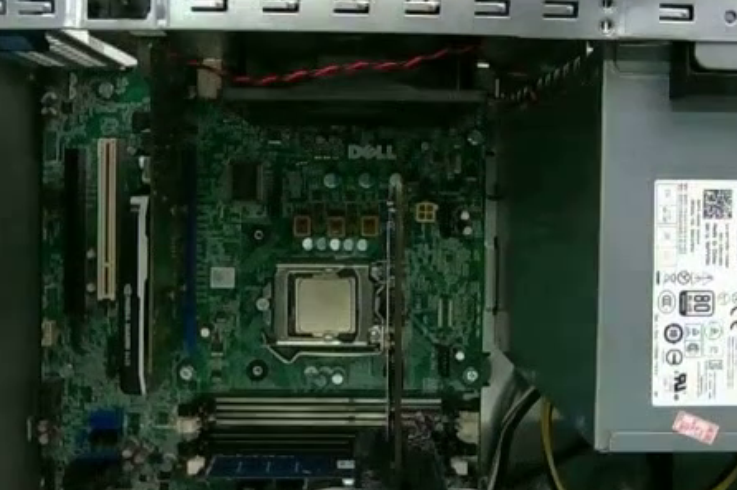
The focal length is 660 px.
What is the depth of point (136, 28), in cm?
20.5
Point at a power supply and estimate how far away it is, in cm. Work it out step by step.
Location: (684, 258)
Edges: (668, 51), (668, 451)
Apparent span = 451 − 51 = 400 px
Actual span ≈ 13.7 cm
Depth = focal length × actual span / apparent span = 660 × 13.7 / 400 = 22.6 cm
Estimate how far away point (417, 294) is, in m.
0.365
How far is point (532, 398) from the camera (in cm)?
35.6
